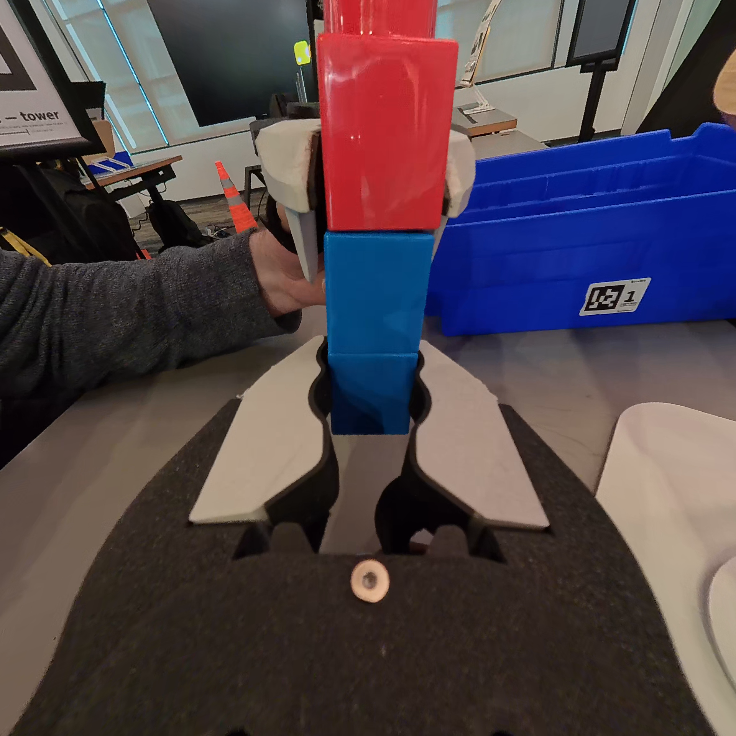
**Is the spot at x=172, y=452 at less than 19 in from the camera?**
yes

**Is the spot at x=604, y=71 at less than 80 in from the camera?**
yes

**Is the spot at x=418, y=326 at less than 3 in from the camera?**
no

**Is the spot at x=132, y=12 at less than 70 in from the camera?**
no

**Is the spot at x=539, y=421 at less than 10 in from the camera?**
yes

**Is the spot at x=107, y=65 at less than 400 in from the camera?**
yes

